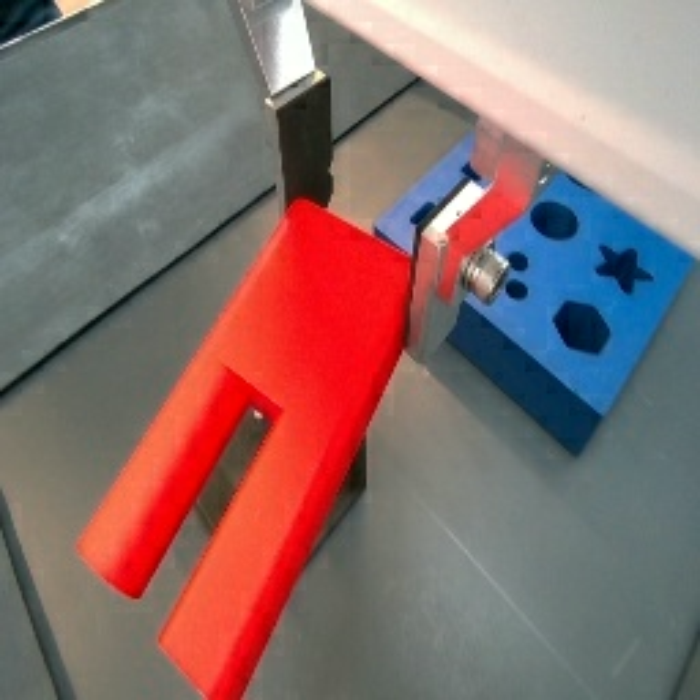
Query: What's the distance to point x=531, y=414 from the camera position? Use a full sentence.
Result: The distance from the camera to point x=531, y=414 is 0.358 m.
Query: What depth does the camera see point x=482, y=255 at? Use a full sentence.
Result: Relative to the camera, point x=482, y=255 sits at a depth of 0.107 m.
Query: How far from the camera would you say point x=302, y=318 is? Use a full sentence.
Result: Point x=302, y=318 has a depth from the camera of 0.122 m.
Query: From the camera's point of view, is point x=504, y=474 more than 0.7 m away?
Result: no
